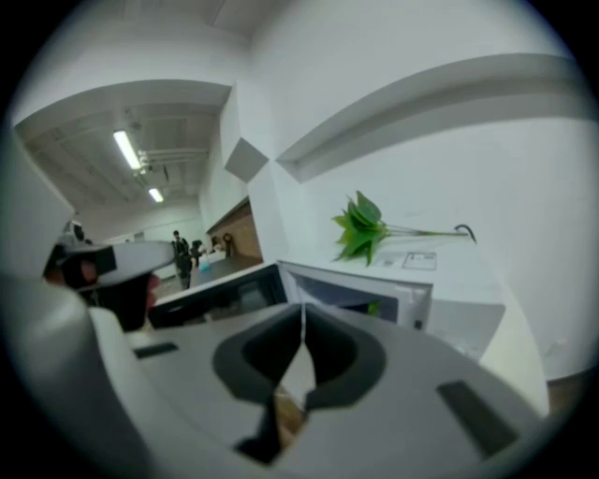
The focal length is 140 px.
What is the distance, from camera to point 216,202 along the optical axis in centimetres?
225.5

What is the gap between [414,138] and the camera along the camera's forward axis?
37.7cm

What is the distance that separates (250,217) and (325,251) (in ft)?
4.749

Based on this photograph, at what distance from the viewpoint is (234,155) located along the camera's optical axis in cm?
76.9

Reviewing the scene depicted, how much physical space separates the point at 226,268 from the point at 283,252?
41.33 inches

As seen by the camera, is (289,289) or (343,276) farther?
(289,289)

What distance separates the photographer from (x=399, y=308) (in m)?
0.156

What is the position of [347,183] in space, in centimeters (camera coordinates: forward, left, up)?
(63.4, -21.9, 25.3)

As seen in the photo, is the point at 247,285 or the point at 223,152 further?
the point at 223,152

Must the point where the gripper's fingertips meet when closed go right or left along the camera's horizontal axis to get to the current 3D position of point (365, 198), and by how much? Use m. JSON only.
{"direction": "right", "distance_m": 0.146}

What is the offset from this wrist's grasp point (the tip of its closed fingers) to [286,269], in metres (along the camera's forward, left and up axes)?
(0.256, 0.032, -0.034)

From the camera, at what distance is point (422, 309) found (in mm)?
132

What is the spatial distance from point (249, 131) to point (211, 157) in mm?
2157

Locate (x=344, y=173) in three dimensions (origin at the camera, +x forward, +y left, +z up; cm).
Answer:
(63.0, -20.7, 30.4)

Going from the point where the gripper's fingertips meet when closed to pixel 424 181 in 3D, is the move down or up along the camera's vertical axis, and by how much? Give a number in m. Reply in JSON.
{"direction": "up", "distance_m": 0.256}

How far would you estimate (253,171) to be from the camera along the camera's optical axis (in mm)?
879

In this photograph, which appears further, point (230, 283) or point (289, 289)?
point (289, 289)

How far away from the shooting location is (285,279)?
0.374m

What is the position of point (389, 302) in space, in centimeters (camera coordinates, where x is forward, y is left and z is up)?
(35.5, -26.0, -19.5)

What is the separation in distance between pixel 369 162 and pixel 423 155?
0.221 m

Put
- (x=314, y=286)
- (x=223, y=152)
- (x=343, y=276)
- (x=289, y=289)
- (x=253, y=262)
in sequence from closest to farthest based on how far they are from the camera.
(x=343, y=276) < (x=289, y=289) < (x=314, y=286) < (x=223, y=152) < (x=253, y=262)

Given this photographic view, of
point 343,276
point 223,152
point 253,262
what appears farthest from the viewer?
point 253,262

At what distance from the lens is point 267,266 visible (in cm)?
35.4

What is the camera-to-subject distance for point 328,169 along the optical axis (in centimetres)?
69.3

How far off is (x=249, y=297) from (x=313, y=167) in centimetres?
72.6

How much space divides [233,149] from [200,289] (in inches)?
31.88

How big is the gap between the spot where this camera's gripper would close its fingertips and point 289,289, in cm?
29.2
